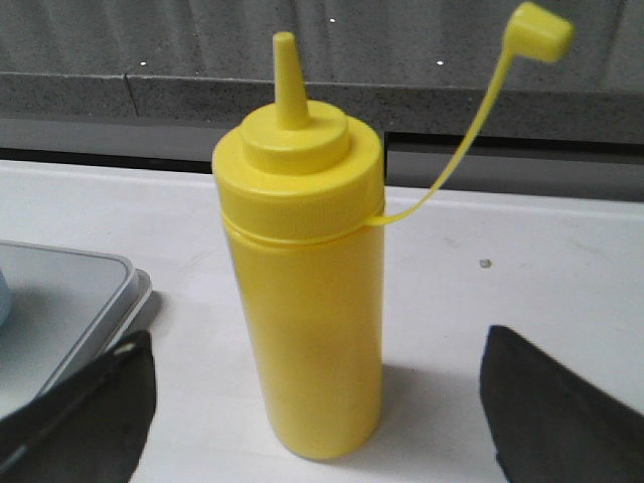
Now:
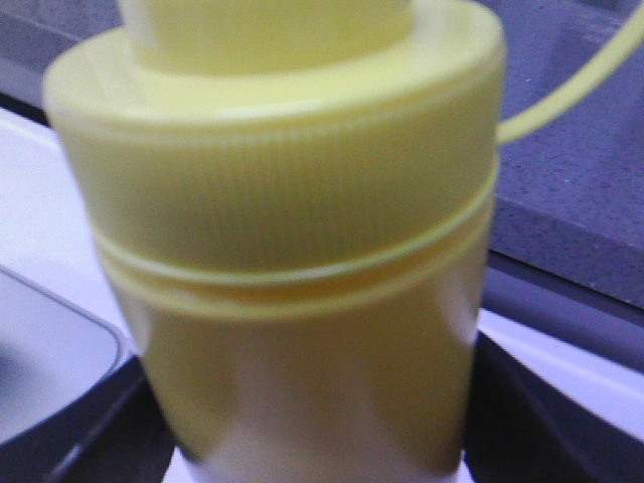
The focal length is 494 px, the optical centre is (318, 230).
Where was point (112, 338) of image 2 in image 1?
[121, 264]
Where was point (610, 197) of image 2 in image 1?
[476, 64]
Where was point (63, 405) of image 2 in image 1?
[96, 311]
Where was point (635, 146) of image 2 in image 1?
[499, 27]
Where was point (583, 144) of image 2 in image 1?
[454, 36]
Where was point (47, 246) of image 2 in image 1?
[53, 239]
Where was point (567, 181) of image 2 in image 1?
[441, 63]
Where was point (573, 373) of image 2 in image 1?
[492, 209]
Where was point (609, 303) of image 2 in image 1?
[503, 146]
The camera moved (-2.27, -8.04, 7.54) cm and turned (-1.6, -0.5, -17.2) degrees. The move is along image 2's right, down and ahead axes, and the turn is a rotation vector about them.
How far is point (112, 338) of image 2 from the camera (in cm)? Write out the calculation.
Match in image 1: (121, 264)
Lens distortion: small
Without the rotation = (121, 264) rotated by (1.6, 0.5, 17.2) degrees = (127, 191)
Disparity in y = 191 - 338 = -147 px
Pixels from centre = 191 - 230 = -39 px
Depth = (focal length * move down - pixels from centre * move ahead) / disparity = (494 * (-8.04) - (-39) * 7.54) / (-147) = (-3971.76 - (-294.06)) / (-147) = -3677.7 / (-147) = 25.0 cm
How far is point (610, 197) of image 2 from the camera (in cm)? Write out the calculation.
Match in image 1: (476, 64)
Lens distortion: small
Without the rotation = (476, 64) rotated by (1.6, 0.5, 17.2) degrees = (527, 104)
Disparity in y = 104 - 197 = -93 px
Pixels from centre = 104 - 230 = -126 px
Depth = (focal length * move down - pixels from centre * move ahead) / disparity = (494 * (-8.04) - (-126) * 7.54) / (-93) = (-3971.76 - (-950.04)) / (-93) = -3021.72 / (-93) = 32.5 cm
